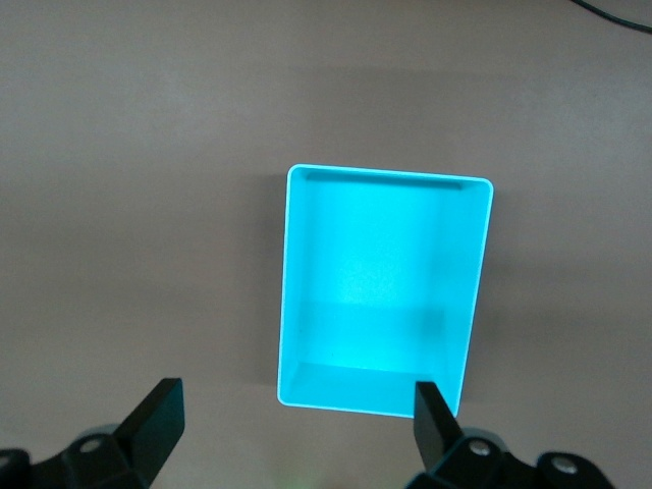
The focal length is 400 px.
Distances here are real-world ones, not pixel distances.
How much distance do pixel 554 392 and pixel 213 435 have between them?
52.3cm

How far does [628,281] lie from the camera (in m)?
0.528

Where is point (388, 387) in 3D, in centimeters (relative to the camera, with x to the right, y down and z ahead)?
(8.4, 19.9, 55.3)

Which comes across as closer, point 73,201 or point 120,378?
point 73,201

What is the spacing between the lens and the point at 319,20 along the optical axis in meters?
0.489

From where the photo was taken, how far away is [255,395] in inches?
23.78

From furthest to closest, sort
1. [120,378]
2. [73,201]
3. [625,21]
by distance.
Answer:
1. [120,378]
2. [73,201]
3. [625,21]

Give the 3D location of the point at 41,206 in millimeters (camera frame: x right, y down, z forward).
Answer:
(-417, -58, 566)

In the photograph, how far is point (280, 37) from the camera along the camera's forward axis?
0.496 metres

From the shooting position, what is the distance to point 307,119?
514 mm

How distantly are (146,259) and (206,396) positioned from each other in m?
0.232

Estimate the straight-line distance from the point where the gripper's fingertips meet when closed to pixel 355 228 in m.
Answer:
0.392

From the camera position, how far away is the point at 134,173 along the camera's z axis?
54.6 cm

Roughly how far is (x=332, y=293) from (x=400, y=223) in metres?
0.139

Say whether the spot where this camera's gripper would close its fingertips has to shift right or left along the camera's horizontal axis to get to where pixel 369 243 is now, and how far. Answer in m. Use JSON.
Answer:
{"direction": "right", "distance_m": 0.067}

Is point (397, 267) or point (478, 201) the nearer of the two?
point (478, 201)

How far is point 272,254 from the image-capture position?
555mm

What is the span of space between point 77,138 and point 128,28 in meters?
0.164

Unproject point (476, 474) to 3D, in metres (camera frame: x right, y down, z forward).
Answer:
(0.036, 0.056, 0.095)

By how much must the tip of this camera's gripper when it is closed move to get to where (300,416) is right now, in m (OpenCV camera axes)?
(-0.033, 0.203, 0.442)

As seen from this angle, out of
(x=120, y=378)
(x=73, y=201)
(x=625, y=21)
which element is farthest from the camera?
(x=120, y=378)

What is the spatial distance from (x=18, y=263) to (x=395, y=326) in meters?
0.571

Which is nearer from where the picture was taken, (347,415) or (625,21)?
(625,21)

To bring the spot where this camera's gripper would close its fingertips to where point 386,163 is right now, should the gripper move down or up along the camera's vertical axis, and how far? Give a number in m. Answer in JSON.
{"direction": "up", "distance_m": 0.168}

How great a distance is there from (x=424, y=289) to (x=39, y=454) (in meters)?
0.691

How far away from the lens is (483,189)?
17.87 inches

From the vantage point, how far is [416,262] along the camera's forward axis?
0.547 meters
